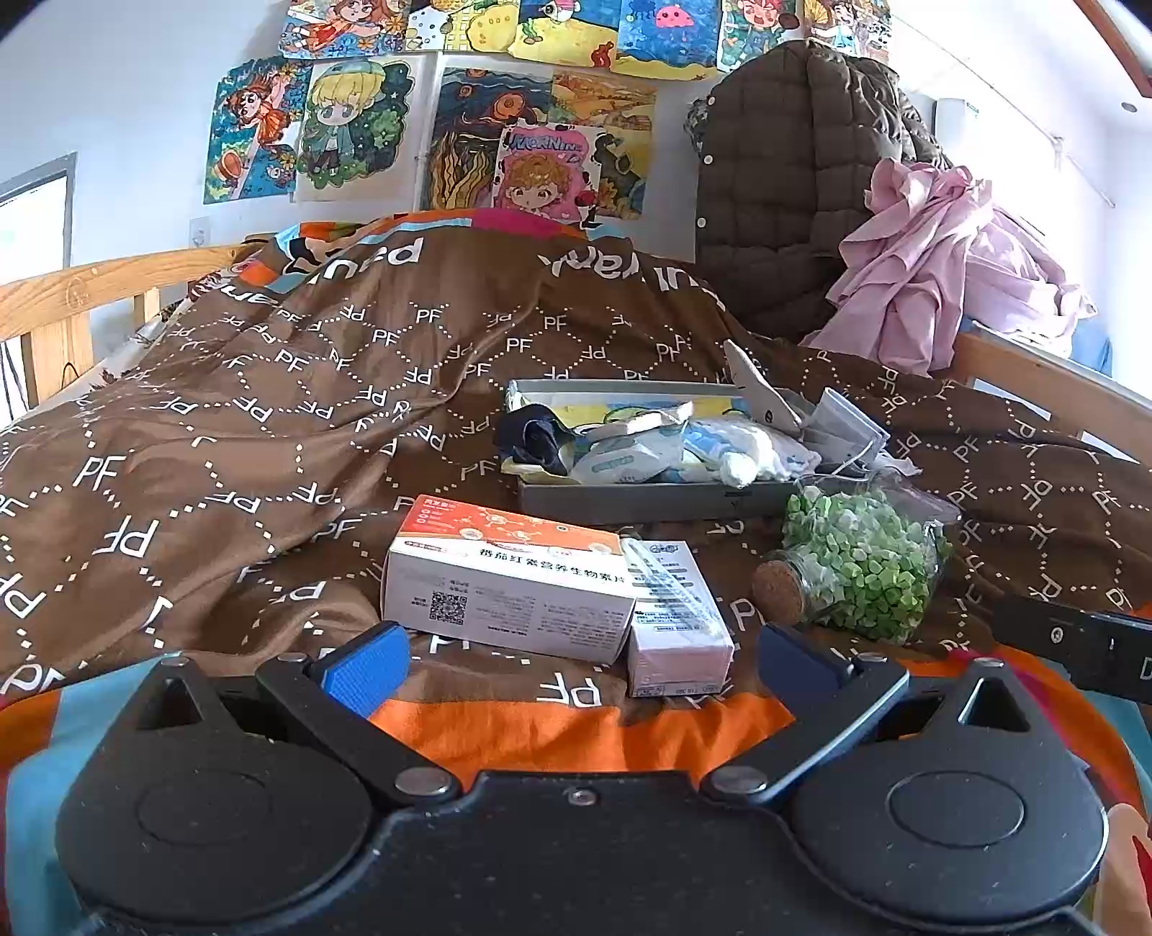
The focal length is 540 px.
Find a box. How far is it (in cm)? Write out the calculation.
Location: (469, 573)
Endpoints: (387, 555), (633, 606)
Apparent size = √((633 − 387)² + (606 − 555)²) = 251 px
True size ≈ 12.6 cm
Distance from the camera = focal length × true size ÷ apparent size = 540 × 12.6 ÷ 251 = 27.1 cm
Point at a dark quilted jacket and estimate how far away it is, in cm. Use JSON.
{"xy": [801, 124], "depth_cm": 75.0}
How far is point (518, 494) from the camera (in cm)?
38.7
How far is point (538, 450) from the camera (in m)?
0.388
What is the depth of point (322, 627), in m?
0.223
